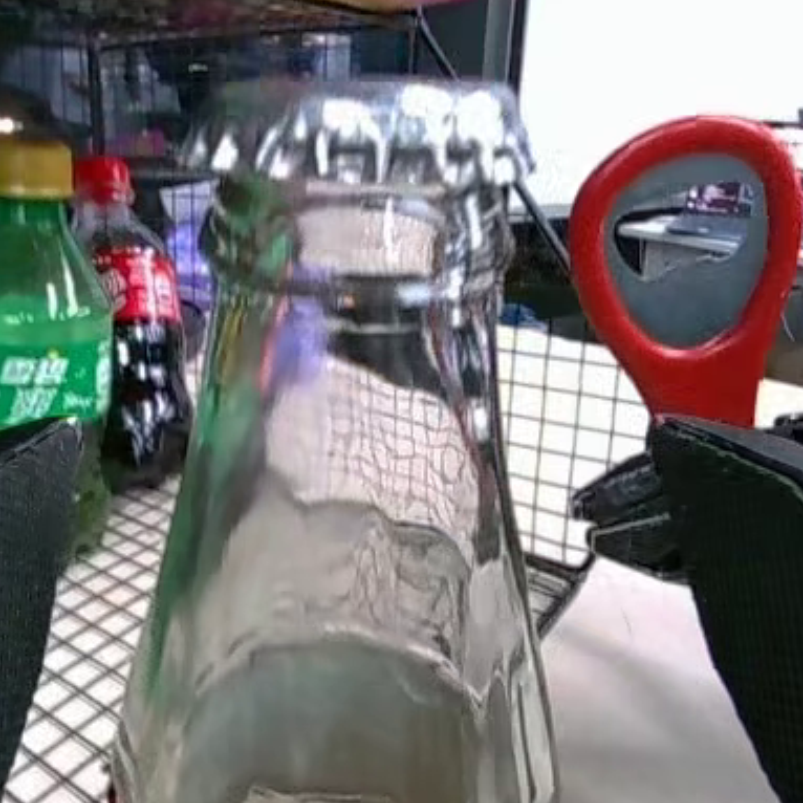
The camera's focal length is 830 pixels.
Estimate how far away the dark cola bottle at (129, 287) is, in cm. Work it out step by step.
Physical size ≈ 15.9 cm
Endpoints: (115, 161), (153, 483)
Size in the image = sqrt((153 - 115)^2 + (483 - 161)^2) = 324 px
Depth = focal length * physical size / size in the image = 830 * 15.9 / 324 = 40.7 cm
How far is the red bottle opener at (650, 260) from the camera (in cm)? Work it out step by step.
Physical size ≈ 3.9 cm
Endpoints: (571, 250), (791, 278)
Size in the image = sqrt((791 - 571)^2 + (278 - 250)^2) = 222 px
Depth = focal length * physical size / size in the image = 830 * 3.9 / 222 = 14.6 cm
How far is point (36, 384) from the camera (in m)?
0.288
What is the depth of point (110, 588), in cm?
32.1
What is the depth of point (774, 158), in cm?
14.1
